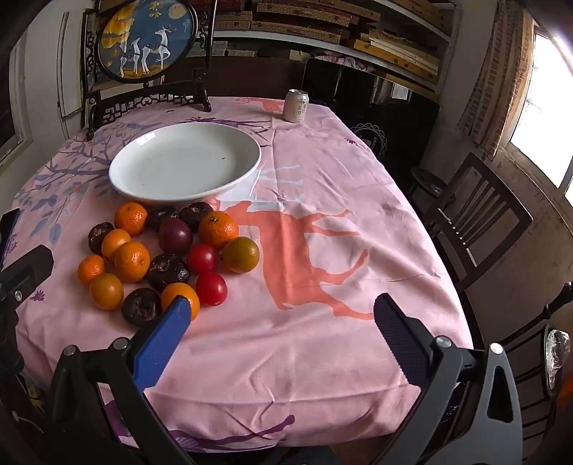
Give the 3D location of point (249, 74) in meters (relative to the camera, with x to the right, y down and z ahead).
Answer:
(-0.194, -0.913, 1.014)

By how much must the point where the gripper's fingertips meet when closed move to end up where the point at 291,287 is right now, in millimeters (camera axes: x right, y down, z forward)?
(7, 18, 91)

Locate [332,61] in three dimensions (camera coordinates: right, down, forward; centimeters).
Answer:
(29.9, -105.5, 102.0)

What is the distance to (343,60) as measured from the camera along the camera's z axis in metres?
1.019

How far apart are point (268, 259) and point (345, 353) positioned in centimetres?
12.7

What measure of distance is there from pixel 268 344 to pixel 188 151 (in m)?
0.348

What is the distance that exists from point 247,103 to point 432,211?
794mm

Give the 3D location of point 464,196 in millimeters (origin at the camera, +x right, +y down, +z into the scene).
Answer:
(1144, -233, 1035)

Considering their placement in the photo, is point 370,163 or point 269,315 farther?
point 370,163

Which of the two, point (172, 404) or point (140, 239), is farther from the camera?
point (140, 239)

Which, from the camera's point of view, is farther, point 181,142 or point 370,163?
point 370,163

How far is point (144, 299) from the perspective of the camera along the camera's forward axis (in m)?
0.161

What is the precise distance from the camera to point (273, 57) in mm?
1014

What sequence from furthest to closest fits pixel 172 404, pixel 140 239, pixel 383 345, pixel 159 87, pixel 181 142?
pixel 159 87 → pixel 181 142 → pixel 140 239 → pixel 383 345 → pixel 172 404

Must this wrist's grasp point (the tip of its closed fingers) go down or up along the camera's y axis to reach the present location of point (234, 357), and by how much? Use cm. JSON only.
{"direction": "down", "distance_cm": 6.5}

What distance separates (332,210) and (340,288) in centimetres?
12.9

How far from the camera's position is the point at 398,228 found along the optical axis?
0.992ft

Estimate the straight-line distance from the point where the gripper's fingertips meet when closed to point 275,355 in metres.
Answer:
0.074

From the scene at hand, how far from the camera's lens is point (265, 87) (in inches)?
42.27

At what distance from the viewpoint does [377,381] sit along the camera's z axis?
0.153m

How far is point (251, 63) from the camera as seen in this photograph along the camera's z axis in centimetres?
96.8

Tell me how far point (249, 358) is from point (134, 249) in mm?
147

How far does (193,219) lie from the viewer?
9.36 inches

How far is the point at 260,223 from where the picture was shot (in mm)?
274

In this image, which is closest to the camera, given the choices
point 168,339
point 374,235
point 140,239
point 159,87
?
point 168,339

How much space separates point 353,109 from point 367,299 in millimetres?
1255

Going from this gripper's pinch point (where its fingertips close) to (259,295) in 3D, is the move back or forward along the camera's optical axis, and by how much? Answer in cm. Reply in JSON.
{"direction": "forward", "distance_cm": 8.0}
